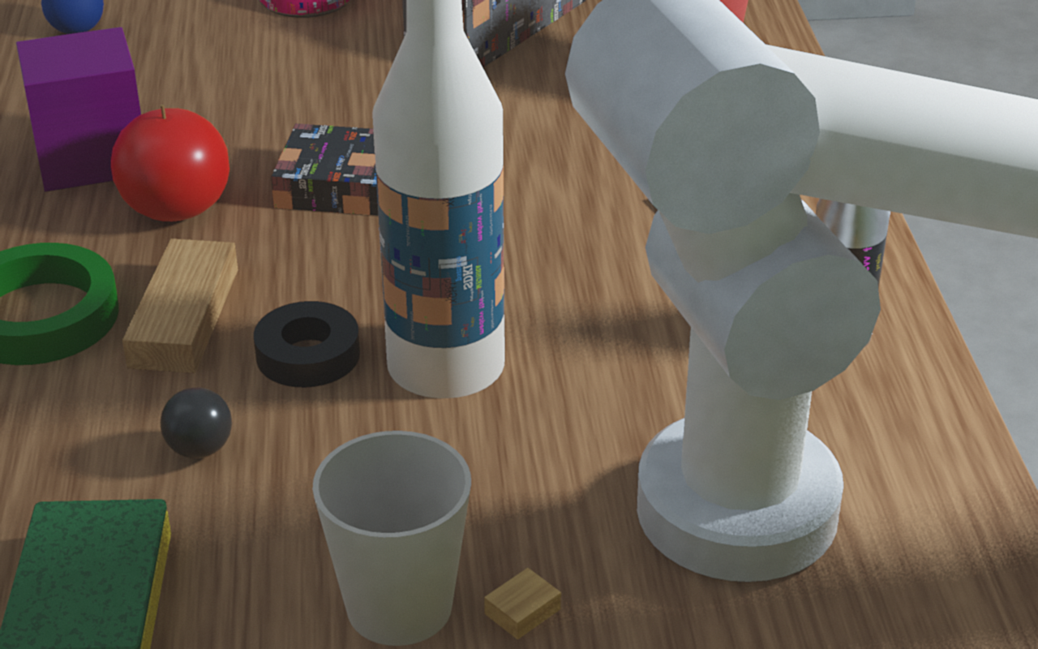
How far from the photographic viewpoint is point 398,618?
0.93m

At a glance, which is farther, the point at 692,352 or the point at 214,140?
the point at 214,140

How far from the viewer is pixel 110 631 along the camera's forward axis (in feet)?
3.02

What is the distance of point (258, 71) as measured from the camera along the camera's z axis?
1.45 m

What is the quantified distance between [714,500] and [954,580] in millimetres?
142

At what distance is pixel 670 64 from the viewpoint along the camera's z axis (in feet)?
2.62

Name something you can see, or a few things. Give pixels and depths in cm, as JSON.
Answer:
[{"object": "box", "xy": [78, 103], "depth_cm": 127.4}]

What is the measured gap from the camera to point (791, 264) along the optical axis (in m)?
0.86

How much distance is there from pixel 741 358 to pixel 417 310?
0.26 meters

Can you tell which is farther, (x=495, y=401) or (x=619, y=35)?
(x=495, y=401)

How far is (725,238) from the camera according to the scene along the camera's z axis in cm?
86.2

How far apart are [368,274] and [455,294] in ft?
0.56

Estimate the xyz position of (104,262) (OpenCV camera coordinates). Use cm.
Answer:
(-28.0, -4.2, 119.3)

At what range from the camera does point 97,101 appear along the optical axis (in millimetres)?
1278

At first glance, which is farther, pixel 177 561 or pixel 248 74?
pixel 248 74

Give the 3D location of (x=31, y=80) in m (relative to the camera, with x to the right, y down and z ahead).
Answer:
(-0.348, -0.174, 1.258)

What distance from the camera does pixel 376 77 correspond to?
4.745ft

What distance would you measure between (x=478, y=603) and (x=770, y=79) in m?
0.35
